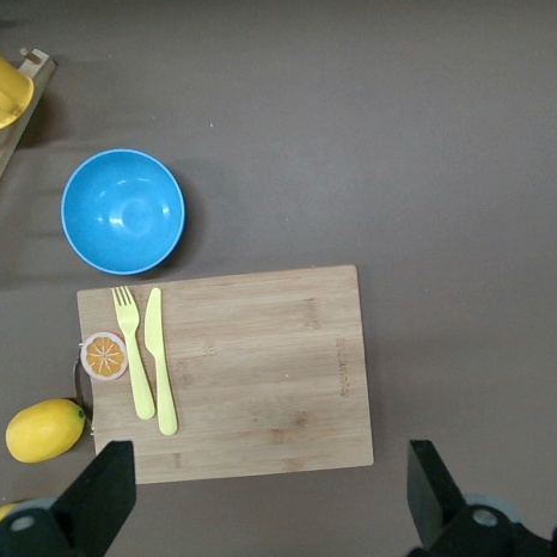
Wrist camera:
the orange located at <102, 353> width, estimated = 2.1 inches
